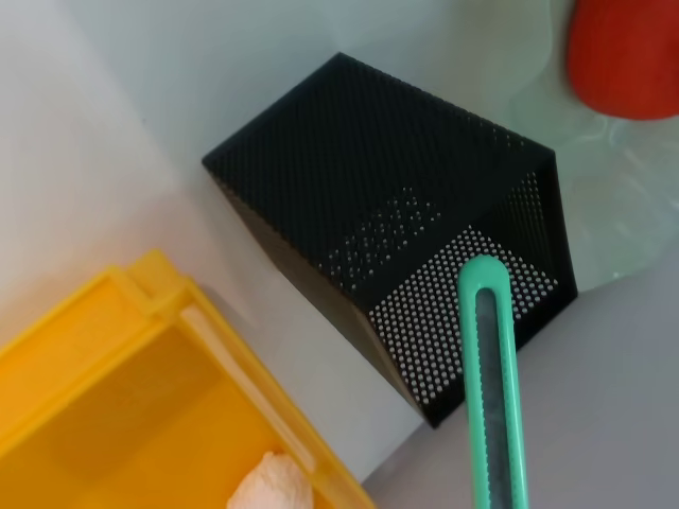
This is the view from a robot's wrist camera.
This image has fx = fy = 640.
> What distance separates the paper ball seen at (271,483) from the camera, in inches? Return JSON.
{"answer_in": 12.5}
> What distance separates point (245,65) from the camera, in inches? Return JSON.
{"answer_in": 9.3}
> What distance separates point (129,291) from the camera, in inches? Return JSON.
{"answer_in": 7.9}
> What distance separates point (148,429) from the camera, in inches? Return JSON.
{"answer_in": 11.4}
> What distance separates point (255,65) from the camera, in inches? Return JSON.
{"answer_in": 9.4}
